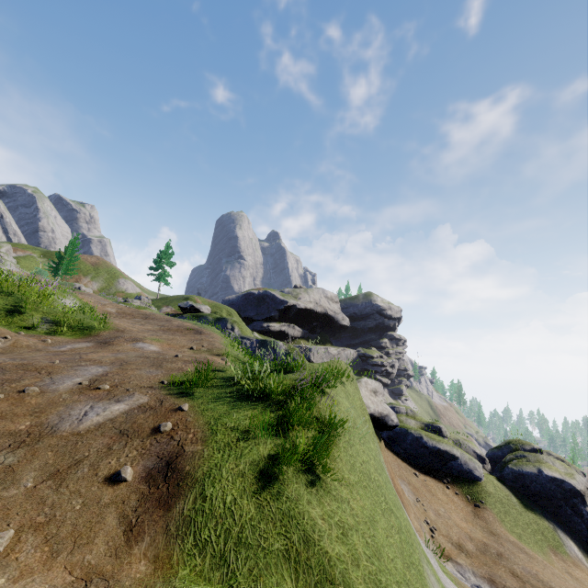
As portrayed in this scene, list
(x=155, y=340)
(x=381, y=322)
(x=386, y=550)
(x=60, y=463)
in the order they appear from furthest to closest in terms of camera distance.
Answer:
(x=381, y=322)
(x=155, y=340)
(x=386, y=550)
(x=60, y=463)

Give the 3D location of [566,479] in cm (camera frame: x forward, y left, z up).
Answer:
(1998, -1852, -1258)

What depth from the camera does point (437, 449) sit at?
20.2 m

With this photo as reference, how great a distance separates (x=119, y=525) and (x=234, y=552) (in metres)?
1.61

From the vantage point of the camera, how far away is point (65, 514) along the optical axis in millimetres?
3943

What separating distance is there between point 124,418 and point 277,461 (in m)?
3.28

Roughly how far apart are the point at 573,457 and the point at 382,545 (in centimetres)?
10037

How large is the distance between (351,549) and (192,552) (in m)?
2.69

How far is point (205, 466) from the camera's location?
16.1 feet

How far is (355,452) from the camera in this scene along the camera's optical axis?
777 cm

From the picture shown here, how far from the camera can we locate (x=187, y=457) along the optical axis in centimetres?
503

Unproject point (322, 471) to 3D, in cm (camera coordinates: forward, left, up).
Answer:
(582, -57, -352)

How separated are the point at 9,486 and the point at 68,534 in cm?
122

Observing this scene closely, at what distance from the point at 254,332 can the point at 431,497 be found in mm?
35755

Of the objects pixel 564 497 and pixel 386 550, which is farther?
pixel 564 497

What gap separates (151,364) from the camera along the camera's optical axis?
387 inches

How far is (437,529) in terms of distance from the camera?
14766mm

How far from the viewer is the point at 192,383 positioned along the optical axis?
294 inches

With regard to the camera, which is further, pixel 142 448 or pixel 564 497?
pixel 564 497

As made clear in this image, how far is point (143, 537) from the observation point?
12.9ft

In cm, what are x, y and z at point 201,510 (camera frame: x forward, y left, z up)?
(433, 136, -319)

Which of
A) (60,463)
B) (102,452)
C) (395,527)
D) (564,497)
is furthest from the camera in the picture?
(564,497)

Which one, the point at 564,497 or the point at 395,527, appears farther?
the point at 564,497
